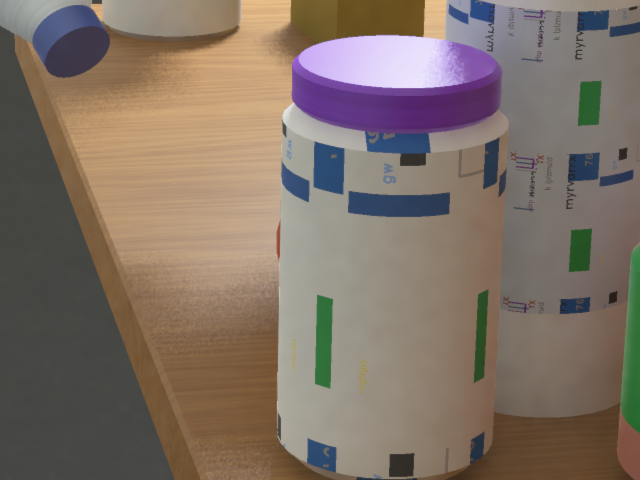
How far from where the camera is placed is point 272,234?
101.8cm

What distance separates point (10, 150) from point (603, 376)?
2.93 metres

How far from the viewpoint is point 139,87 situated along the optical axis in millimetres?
1231

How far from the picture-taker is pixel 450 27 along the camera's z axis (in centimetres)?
82.0

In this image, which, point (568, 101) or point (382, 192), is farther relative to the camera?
point (568, 101)

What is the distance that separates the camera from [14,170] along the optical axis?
3612mm

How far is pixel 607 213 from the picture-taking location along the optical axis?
32.23 inches

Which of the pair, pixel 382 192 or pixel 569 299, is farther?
pixel 569 299

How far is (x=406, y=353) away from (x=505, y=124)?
8.2 cm

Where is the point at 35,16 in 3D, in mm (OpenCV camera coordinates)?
(-119, -94, 978)

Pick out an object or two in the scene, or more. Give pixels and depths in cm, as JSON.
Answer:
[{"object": "jar", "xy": [390, 257], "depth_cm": 74.8}]

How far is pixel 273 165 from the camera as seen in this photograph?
1110 mm

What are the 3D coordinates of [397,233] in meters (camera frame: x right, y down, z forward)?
(0.025, -0.002, 0.745)

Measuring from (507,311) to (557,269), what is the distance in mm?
24

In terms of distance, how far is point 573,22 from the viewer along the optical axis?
79.0 centimetres

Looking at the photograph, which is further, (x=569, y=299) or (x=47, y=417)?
(x=47, y=417)

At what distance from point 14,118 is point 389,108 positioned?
3.19m

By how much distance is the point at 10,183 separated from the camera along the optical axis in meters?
3.55
